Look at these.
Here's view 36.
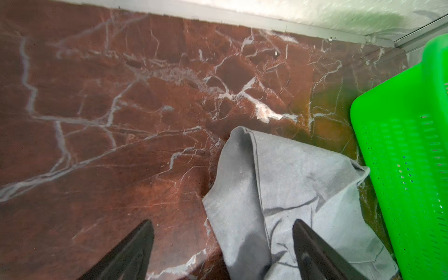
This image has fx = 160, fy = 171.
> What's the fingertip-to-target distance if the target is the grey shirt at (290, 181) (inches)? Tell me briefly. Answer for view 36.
Around 3.4 inches, I'd say.
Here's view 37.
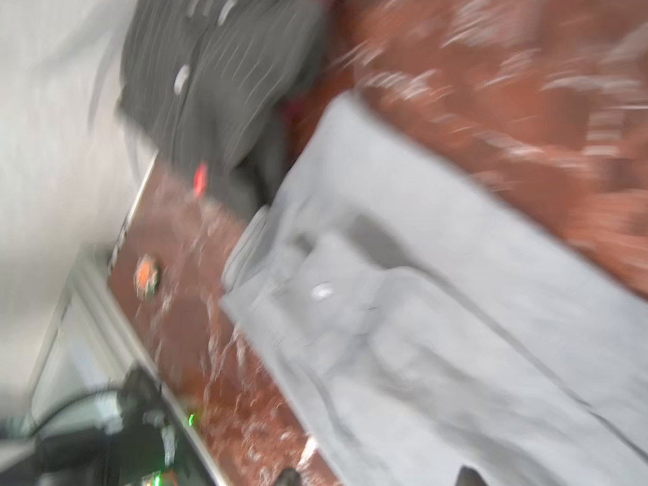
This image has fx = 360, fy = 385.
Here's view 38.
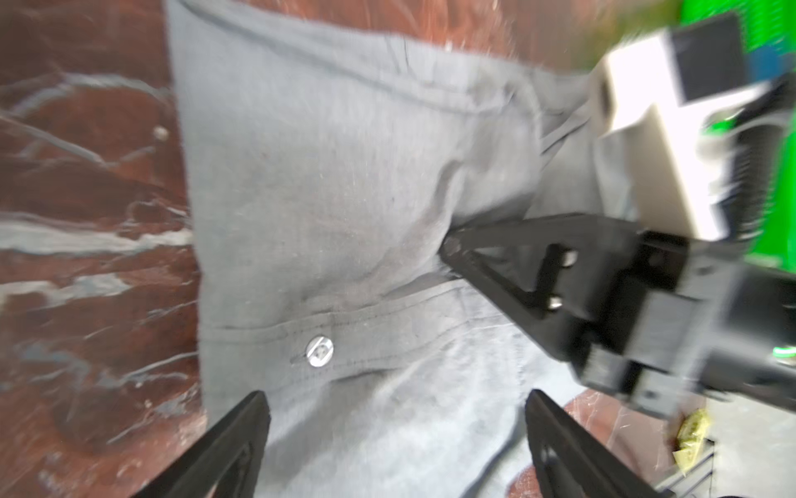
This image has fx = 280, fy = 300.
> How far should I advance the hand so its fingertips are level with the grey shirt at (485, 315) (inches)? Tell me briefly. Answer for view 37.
That'd be 6.7 inches.
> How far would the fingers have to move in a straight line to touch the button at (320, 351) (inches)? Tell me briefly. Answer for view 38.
roughly 2.2 inches
